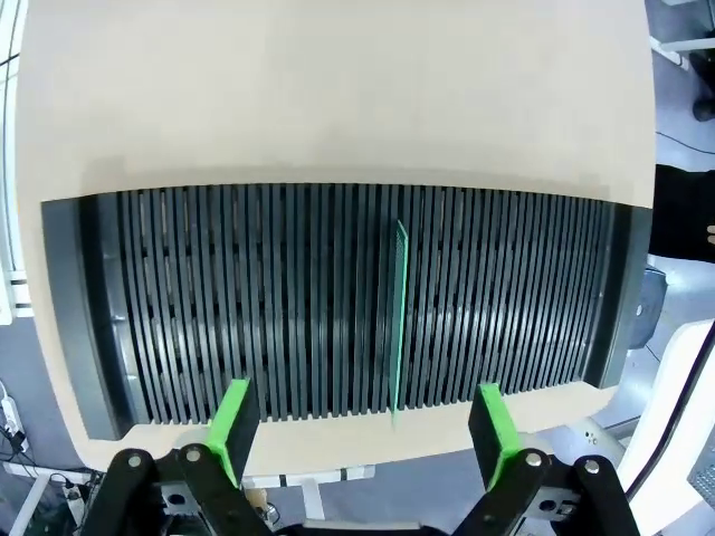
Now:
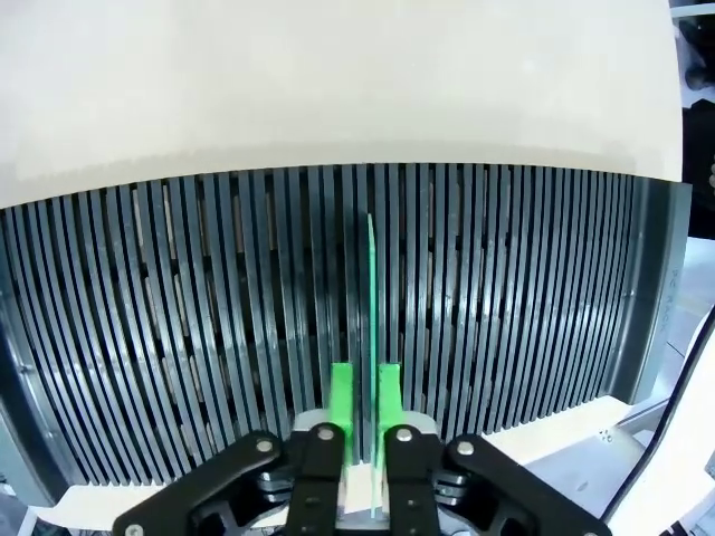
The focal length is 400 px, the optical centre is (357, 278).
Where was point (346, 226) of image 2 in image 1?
[382, 226]
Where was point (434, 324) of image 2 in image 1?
[439, 307]
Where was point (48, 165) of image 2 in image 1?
[155, 165]
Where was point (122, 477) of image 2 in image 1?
[183, 416]
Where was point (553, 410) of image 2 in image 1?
[533, 386]
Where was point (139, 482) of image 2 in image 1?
[197, 422]
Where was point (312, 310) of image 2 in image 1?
[352, 287]
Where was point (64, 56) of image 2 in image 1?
[171, 81]
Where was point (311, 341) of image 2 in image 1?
[350, 310]
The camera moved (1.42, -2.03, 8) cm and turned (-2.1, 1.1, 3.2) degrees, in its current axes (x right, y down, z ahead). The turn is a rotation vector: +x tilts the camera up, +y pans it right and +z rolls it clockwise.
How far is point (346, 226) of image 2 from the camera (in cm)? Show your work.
Same point in image 1: (382, 226)
Lens distortion: small
Corrected for the turn = (382, 226) rotated by (2.1, -1.1, -3.2) degrees = (371, 210)
Parallax in x = 371 - 346 = 25 px
Pixels from centre = 371 - 357 = 14 px
Depth = (focal length × move right - pixels from centre × move ahead) / parallax = (400 × 1.42 - 14 × 8) / 25 = (568 - 112) / 25 = 456 / 25 = 18.2 cm
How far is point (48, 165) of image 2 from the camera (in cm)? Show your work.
Same point in image 1: (155, 165)
Lens distortion: too large to triangulate
Estimated depth ≈ 16.2 cm
